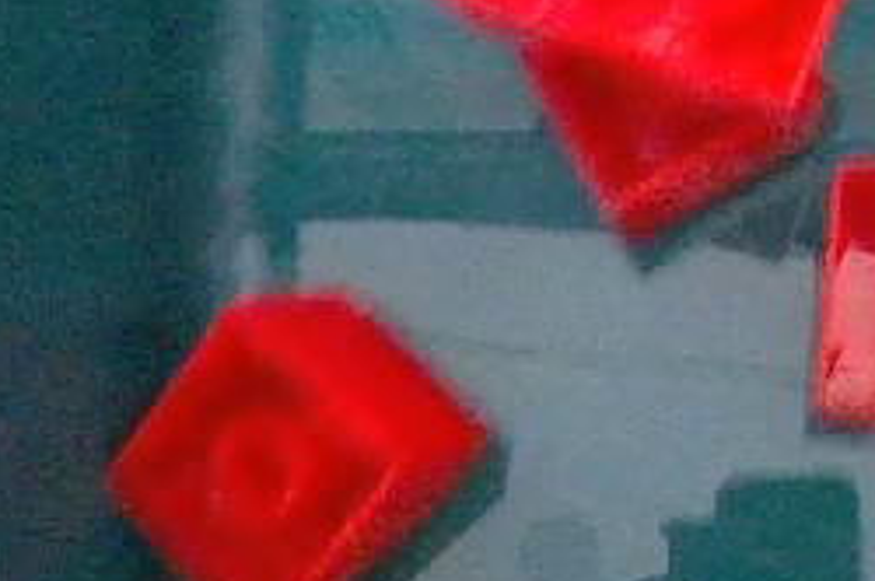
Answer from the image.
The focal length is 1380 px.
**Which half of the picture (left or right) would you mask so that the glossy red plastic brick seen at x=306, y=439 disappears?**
left

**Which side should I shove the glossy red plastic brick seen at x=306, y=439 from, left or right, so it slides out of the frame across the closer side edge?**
right

